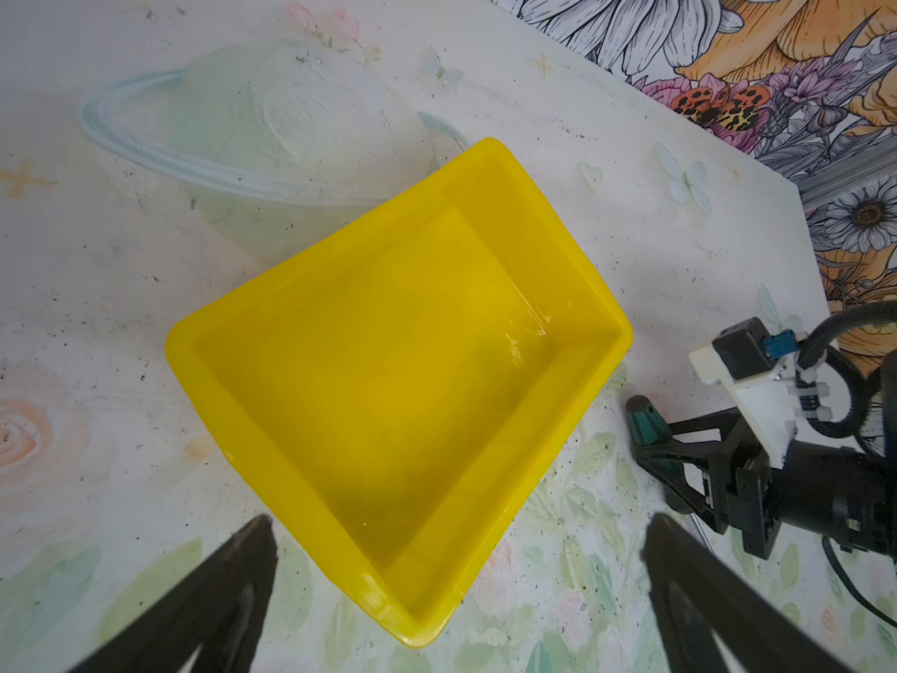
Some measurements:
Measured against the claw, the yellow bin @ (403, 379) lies left.
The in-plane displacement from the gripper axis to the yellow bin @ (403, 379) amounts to 4 cm left and 7 cm down.
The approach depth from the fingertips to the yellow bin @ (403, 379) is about 17 cm.
